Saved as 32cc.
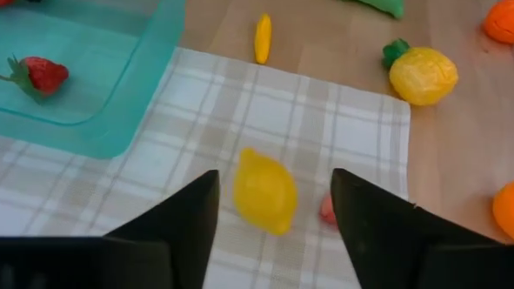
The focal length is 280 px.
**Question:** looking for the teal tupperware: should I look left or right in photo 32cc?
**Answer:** left

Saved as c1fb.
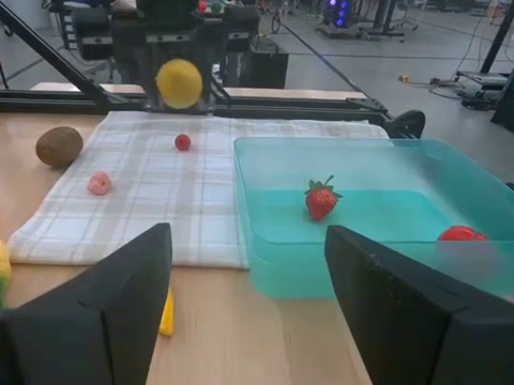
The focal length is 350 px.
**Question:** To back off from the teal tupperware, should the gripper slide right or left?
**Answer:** left

